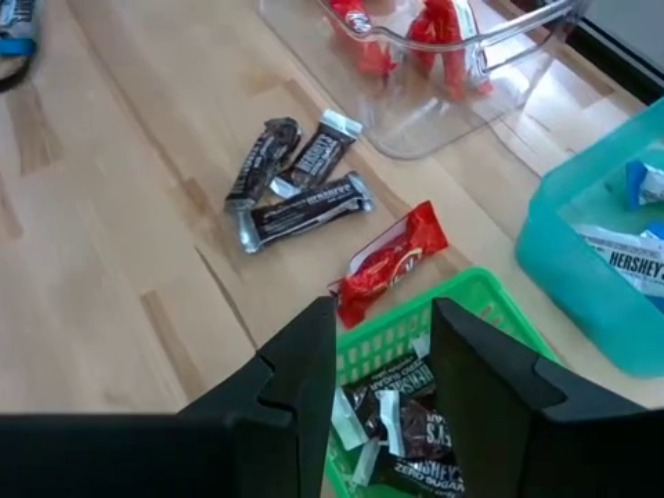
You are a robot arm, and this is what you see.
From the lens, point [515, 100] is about 355mm away.
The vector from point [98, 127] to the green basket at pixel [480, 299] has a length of 295mm.
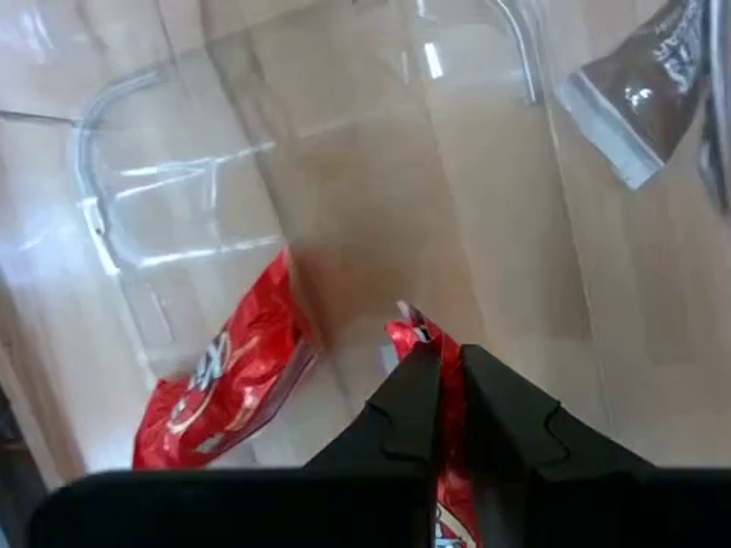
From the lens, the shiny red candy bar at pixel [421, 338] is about 104mm away.
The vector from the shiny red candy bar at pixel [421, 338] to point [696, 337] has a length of 81mm.
